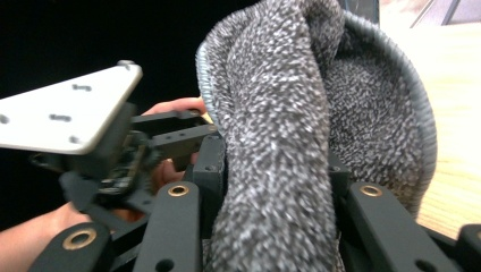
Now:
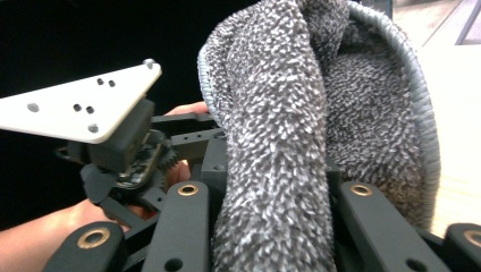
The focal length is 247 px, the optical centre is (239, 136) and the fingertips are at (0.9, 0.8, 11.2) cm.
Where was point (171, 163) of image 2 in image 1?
[155, 164]
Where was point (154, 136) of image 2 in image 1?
[136, 138]
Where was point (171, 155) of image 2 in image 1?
[155, 156]
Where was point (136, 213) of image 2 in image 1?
[122, 216]
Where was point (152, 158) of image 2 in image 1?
[135, 160]
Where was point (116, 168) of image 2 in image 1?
[98, 174]
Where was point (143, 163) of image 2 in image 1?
[126, 167]
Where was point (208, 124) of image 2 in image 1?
[190, 121]
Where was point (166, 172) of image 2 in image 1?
[150, 173]
